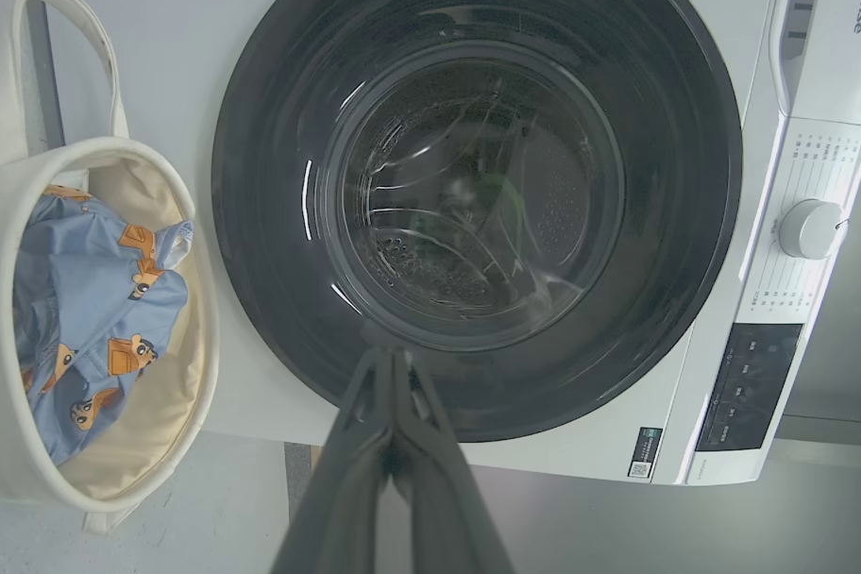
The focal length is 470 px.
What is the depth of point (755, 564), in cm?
118.5
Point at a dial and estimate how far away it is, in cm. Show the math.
Position in the image: (816, 225)
Edges: (781, 223), (845, 235)
Apparent span = sqrt((845 - 781)^2 + (235 - 223)^2) = 65 px
Physical span ≈ 6.2 cm
Depth = focal length * physical span / apparent span = 470 * 6.2 / 65 = 44.8 cm
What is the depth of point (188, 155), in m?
0.495
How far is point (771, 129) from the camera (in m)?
0.422
